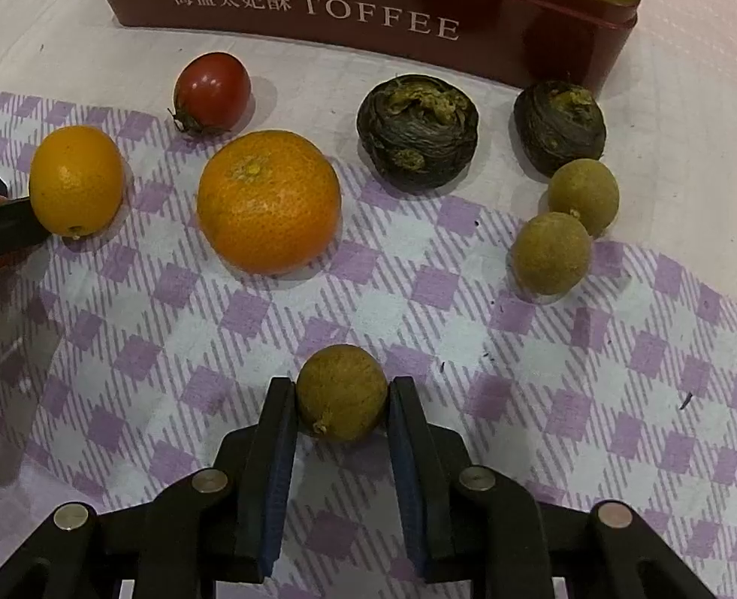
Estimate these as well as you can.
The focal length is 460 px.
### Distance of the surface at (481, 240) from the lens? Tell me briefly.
Roughly 5.6 inches.

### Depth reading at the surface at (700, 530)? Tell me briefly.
The depth is 4.5 inches.

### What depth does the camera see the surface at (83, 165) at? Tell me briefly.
It's about 4.8 inches away.

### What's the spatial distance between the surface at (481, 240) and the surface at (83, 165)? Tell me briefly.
Approximately 5.1 inches.

